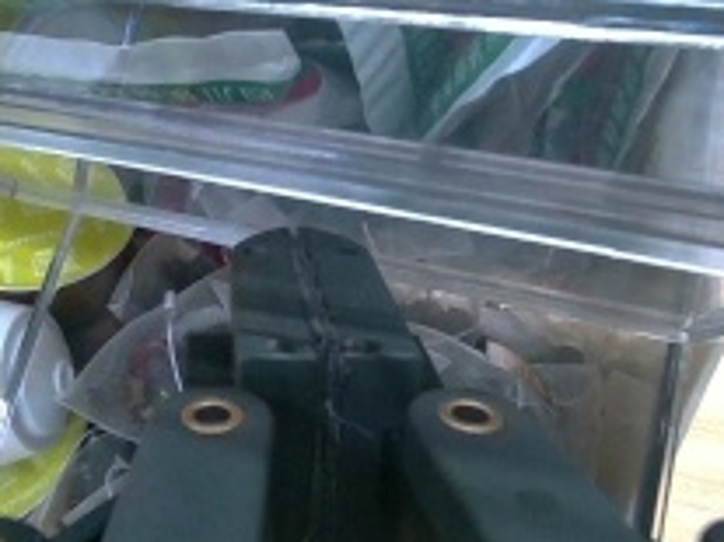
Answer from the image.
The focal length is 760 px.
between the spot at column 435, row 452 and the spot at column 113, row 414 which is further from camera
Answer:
It would be the spot at column 113, row 414.
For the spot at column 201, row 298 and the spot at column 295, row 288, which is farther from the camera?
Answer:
I think the spot at column 201, row 298.
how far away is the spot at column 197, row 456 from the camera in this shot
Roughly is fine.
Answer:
Around 6 cm.
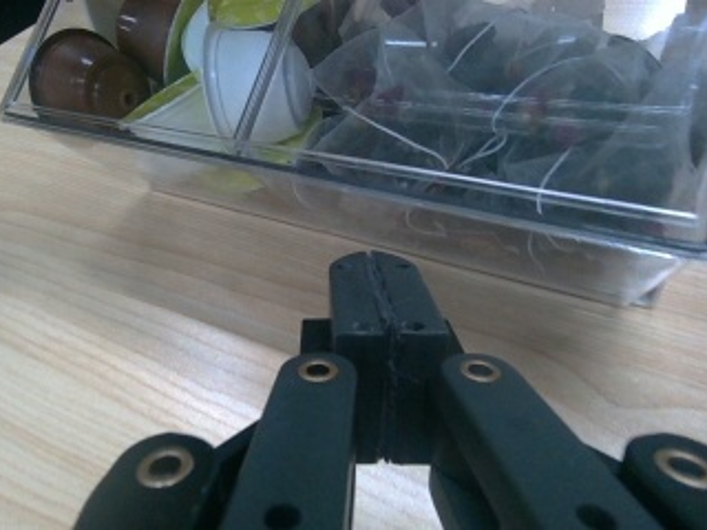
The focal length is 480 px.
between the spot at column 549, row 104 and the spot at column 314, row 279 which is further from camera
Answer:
It would be the spot at column 314, row 279.
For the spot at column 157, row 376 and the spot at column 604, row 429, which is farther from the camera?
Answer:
I think the spot at column 157, row 376.
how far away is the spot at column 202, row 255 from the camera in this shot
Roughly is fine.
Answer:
Around 24 cm.
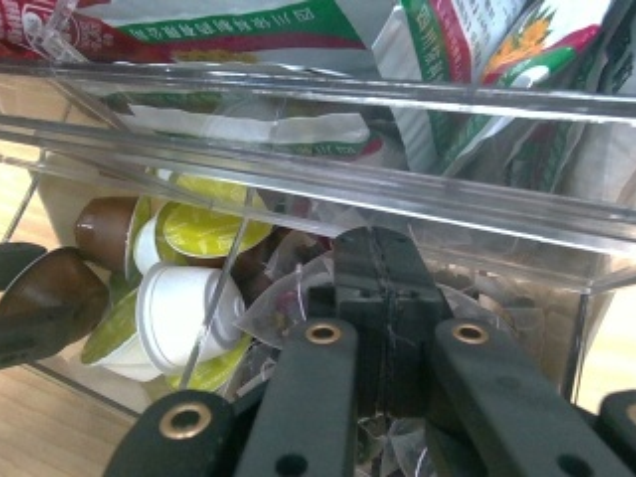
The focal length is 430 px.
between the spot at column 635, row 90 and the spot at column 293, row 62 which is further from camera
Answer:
It would be the spot at column 293, row 62.
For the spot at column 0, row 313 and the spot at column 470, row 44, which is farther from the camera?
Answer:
I think the spot at column 0, row 313.
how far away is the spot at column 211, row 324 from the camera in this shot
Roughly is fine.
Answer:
Around 18 cm.
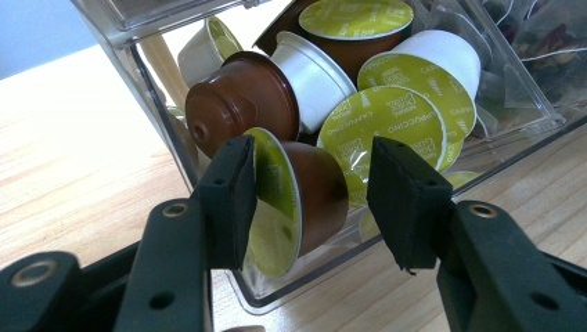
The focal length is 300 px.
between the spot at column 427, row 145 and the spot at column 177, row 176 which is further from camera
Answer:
It would be the spot at column 177, row 176.
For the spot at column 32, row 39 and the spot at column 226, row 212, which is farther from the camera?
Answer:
I think the spot at column 32, row 39.
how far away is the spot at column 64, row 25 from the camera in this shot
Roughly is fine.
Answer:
Around 126 cm.
